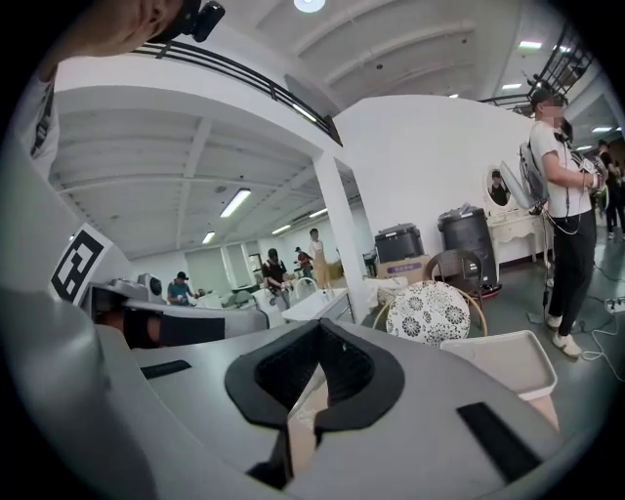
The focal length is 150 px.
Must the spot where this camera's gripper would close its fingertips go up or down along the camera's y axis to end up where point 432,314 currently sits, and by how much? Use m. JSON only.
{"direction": "down", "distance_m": 0.258}

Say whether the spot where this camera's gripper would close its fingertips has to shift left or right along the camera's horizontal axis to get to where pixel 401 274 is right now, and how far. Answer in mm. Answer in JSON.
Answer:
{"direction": "right", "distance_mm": 951}

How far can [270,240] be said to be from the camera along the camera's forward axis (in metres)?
4.885

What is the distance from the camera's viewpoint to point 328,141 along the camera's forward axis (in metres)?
2.044

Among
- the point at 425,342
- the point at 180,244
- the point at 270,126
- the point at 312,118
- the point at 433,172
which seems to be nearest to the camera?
the point at 425,342

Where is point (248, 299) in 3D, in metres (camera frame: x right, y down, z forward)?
(-1.841, 1.349, 3.649)

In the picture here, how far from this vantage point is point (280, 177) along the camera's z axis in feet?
8.788

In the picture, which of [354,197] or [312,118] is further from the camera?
[354,197]

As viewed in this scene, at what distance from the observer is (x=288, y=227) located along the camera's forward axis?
15.756ft

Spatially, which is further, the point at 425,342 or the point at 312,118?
the point at 312,118

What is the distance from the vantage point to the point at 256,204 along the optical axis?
355.4cm

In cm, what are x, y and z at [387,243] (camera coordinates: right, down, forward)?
(86.9, -6.9, 172.5)

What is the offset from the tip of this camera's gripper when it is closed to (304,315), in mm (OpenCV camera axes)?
(-116, 588, 1235)

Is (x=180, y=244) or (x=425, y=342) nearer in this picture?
(x=425, y=342)

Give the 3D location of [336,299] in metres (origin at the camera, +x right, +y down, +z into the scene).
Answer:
(0.210, 0.542, 1.540)

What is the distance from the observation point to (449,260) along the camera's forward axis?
3.928ft

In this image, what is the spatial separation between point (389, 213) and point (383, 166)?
2.718 feet

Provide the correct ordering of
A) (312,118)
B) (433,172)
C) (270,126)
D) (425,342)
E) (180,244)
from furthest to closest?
(180,244)
(312,118)
(433,172)
(270,126)
(425,342)

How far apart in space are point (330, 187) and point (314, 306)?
59.12 inches

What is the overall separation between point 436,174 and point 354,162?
143.1cm

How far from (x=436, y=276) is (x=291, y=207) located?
415.3 cm

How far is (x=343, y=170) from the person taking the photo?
2.549m

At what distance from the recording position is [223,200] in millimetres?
2740

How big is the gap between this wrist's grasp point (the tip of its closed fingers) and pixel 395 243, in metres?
1.813

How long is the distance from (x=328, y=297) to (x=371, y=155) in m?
2.484

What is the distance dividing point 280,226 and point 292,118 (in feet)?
11.656

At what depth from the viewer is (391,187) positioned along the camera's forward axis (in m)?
2.219
